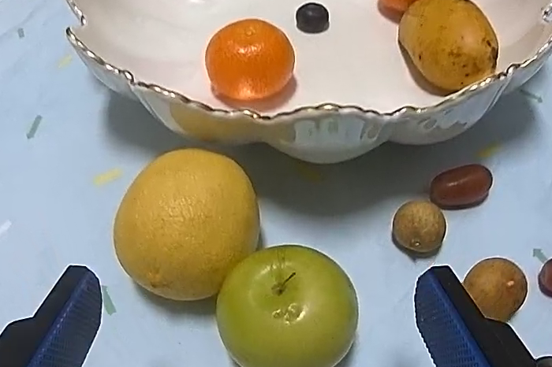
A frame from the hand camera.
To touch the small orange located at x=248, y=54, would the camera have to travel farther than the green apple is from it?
Yes.
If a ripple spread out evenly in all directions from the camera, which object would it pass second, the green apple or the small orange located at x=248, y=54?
The small orange.
